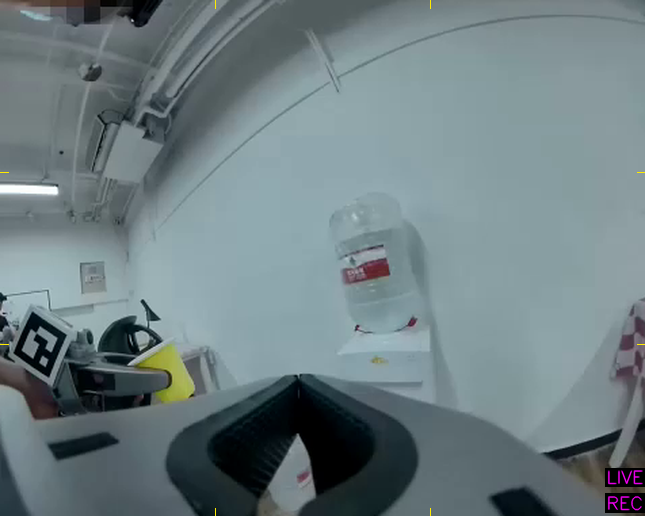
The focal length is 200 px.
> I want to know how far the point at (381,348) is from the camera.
577 mm
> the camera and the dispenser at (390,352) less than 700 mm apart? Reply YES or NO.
YES
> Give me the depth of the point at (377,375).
565 mm
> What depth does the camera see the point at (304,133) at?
1005 mm
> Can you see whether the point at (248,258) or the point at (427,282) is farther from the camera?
the point at (248,258)
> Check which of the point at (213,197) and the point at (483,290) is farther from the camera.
the point at (213,197)
